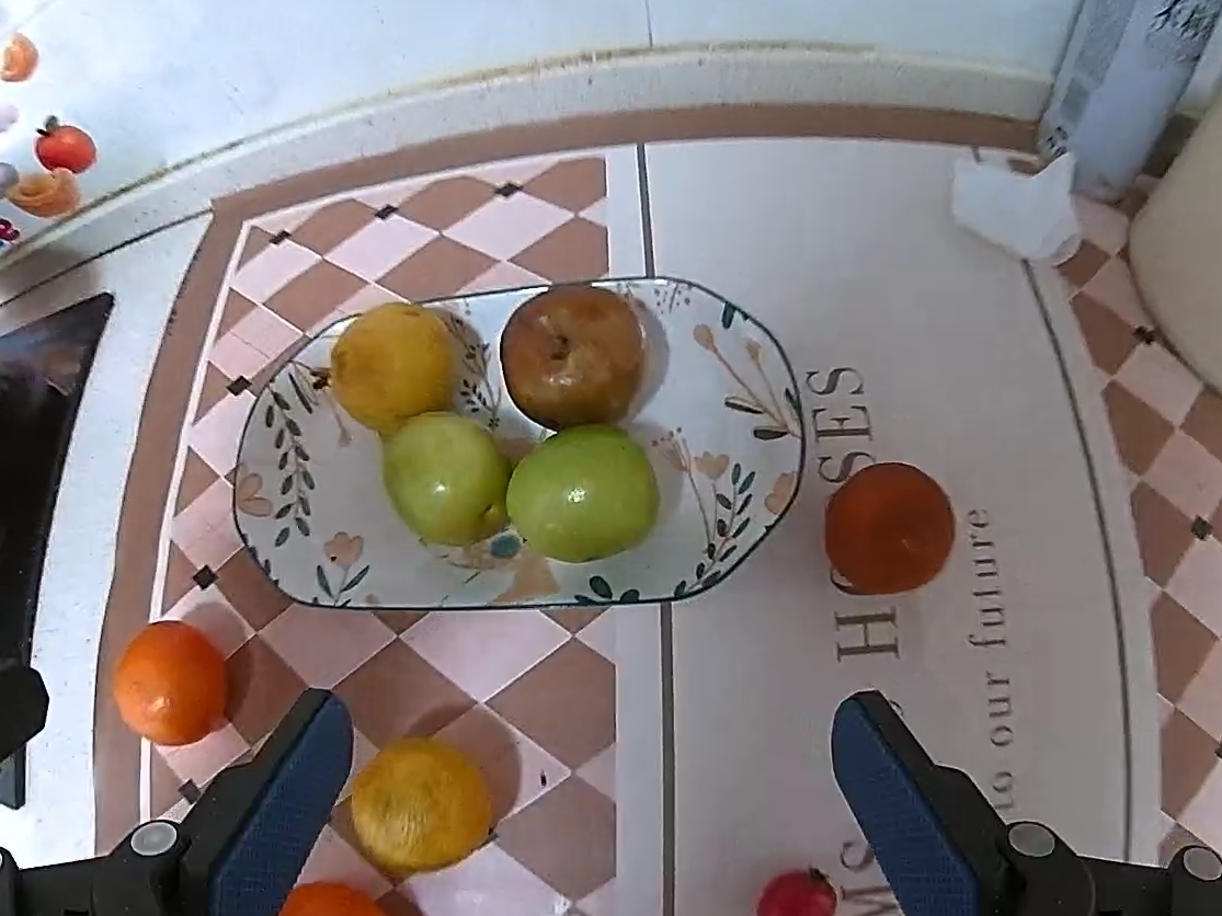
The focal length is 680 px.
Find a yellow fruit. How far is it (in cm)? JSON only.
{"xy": [391, 362], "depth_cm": 28.4}
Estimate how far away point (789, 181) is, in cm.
36.2
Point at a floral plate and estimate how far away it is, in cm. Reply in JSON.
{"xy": [288, 471], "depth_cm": 33.3}
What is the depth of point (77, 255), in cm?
45.7
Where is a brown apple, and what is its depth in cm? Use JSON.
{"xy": [573, 355], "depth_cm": 26.9}
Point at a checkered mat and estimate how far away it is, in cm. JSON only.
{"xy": [549, 679], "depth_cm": 29.4}
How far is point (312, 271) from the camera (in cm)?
39.6
